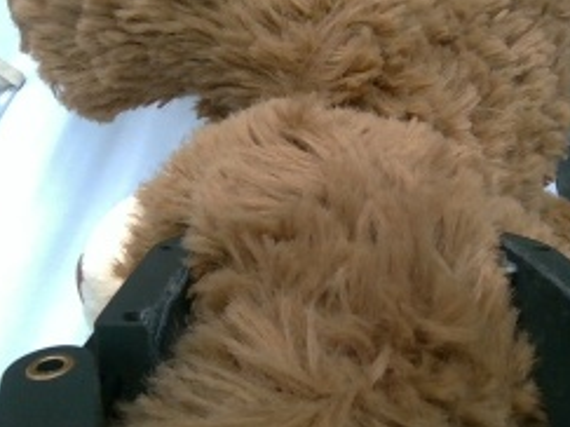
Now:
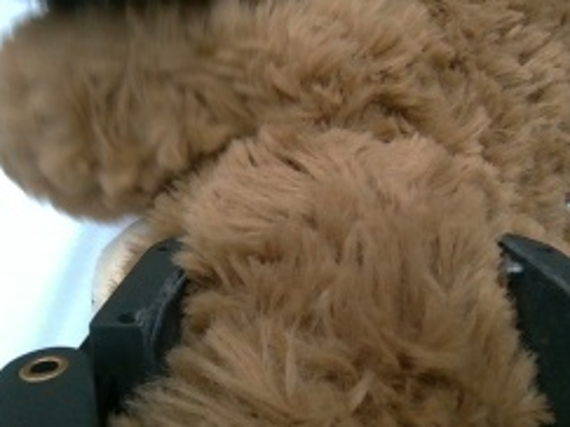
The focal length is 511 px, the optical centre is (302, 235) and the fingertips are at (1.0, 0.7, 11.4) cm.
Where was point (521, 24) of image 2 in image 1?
[508, 9]
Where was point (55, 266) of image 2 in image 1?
[38, 251]
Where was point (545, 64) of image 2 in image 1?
[529, 49]
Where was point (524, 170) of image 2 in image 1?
[508, 145]
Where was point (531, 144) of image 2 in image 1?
[515, 122]
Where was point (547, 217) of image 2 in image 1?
[527, 195]
